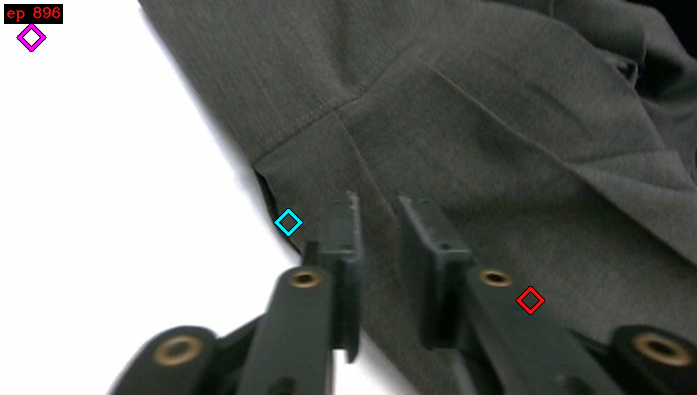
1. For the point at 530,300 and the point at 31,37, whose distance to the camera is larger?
point at 31,37
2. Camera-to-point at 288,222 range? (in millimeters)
178
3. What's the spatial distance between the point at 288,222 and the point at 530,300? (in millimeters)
131
